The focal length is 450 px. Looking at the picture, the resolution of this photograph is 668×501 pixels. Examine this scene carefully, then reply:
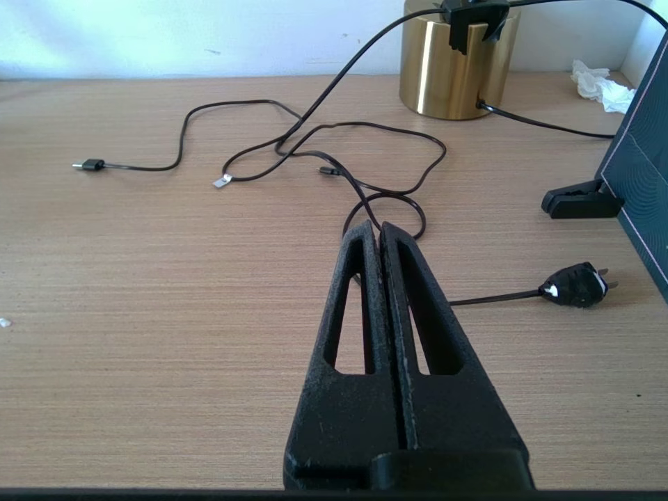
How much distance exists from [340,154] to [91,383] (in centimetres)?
29.7

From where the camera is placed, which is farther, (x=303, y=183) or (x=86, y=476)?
(x=303, y=183)

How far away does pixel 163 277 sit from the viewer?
0.354m

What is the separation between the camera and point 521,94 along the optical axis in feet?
1.722

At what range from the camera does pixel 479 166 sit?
0.438 m

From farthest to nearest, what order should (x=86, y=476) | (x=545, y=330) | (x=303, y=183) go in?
(x=303, y=183) > (x=545, y=330) > (x=86, y=476)

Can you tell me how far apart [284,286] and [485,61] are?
11.94 inches

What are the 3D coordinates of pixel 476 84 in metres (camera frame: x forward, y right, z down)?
(0.461, 0.148, -0.172)

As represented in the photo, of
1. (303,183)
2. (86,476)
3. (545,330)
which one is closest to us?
(86,476)

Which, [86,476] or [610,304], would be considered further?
[610,304]

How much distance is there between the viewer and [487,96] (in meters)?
0.474

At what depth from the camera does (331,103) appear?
526mm

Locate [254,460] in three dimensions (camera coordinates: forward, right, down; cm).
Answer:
(25.7, -4.6, 12.1)

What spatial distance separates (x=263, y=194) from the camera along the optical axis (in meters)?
0.418

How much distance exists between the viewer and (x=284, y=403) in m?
0.281

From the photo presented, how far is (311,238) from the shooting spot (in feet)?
1.241

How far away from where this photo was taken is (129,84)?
57.1 cm

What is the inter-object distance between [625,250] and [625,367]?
4.47 inches

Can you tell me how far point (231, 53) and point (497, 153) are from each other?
345mm

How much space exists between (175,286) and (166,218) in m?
0.082

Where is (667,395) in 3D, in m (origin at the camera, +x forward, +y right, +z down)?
(0.278, 0.213, 0.093)

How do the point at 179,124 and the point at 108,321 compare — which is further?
the point at 179,124

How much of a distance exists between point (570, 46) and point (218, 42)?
0.432m
